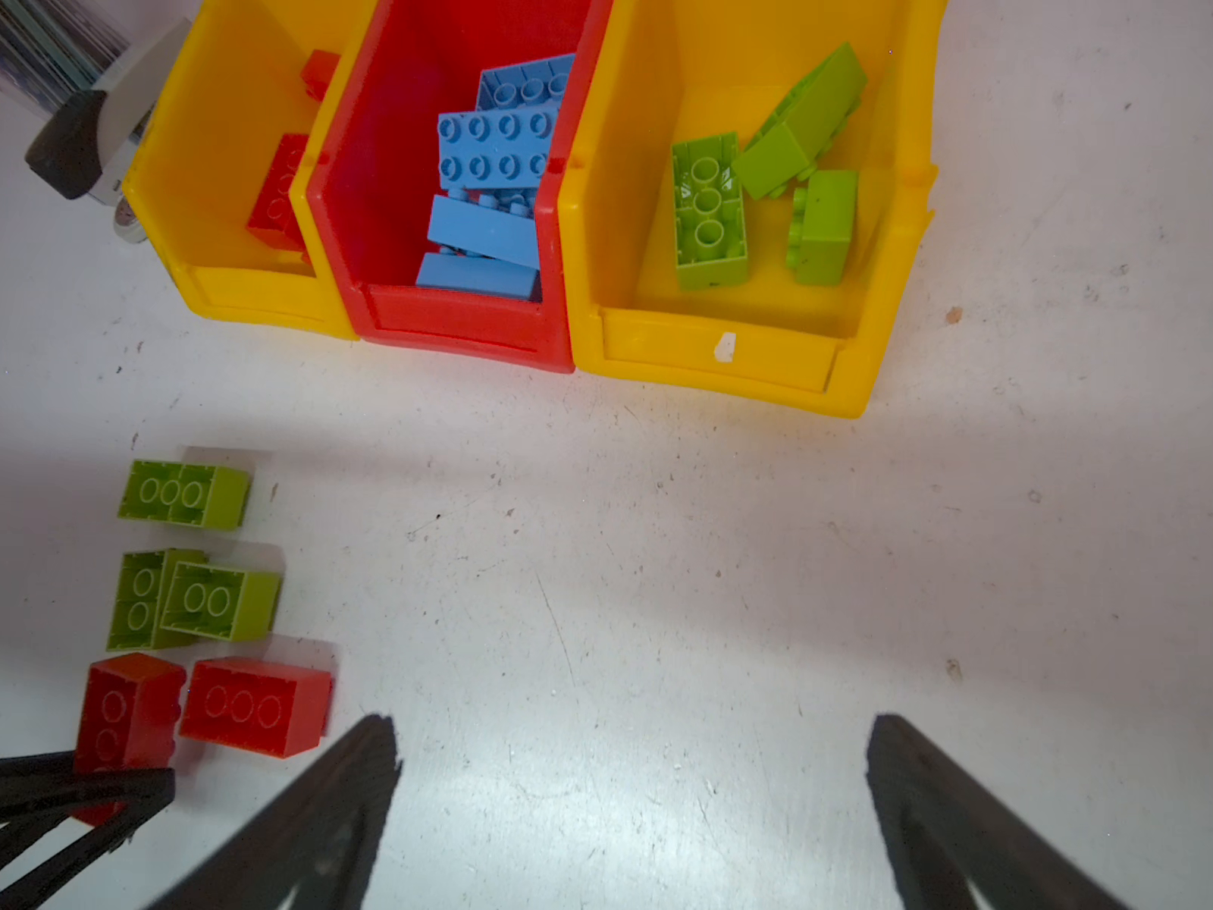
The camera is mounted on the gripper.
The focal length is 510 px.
Prompt: I'm trying to tell which is farther from the camera, the yellow bin @ <702, 64> or the green brick @ <793, 140>.
Response: The yellow bin sits farther back.

Prompt: What is the maximum extent of the red lego @ <257, 706>?
Response: I make the red lego @ <257, 706> about 6.9 centimeters.

Prompt: Quick one: depth of the red lego @ <257, 706>?
Response: It's 23.7 centimeters away.

